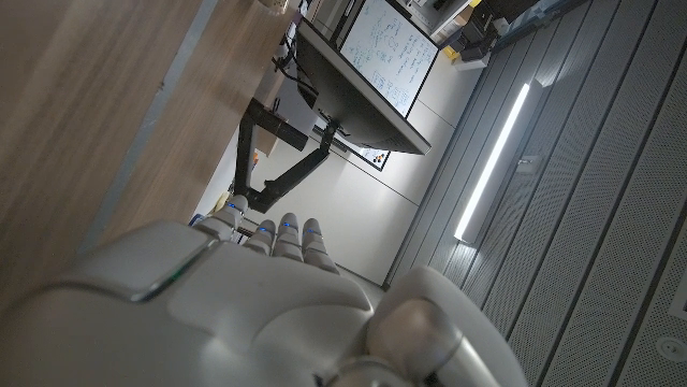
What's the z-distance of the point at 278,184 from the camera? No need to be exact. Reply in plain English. The point at 278,184 has a depth from the camera of 68 cm.
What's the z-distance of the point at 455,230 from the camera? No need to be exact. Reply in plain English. The point at 455,230 has a depth from the camera of 192 cm.
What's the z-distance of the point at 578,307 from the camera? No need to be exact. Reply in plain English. The point at 578,307 has a depth from the camera of 110 cm.
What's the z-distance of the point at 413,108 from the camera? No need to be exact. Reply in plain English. The point at 413,108 has a depth from the camera of 237 cm.
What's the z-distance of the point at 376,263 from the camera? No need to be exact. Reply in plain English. The point at 376,263 has a depth from the camera of 242 cm.
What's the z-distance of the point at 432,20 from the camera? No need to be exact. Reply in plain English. The point at 432,20 has a depth from the camera of 219 cm.
